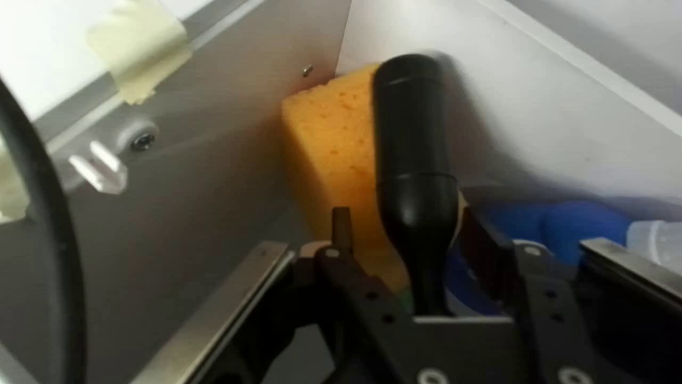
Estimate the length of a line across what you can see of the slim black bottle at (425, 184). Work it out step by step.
Actual span ≈ 3.3 cm
Edges: (376, 187), (458, 183)
Span in the image = sqrt((458 - 376)^2 + (187 - 183)^2) = 82 px
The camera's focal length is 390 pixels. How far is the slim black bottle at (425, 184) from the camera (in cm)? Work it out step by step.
Distance from the camera = focal length * actual span / span in the image = 390 * 3.3 / 82 = 15.7 cm
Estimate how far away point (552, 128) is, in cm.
17.1
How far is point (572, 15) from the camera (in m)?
0.235
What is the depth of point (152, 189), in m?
0.148
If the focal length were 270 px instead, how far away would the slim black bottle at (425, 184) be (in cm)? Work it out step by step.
Distance from the camera = focal length * actual span / span in the image = 270 * 3.3 / 82 = 10.9 cm
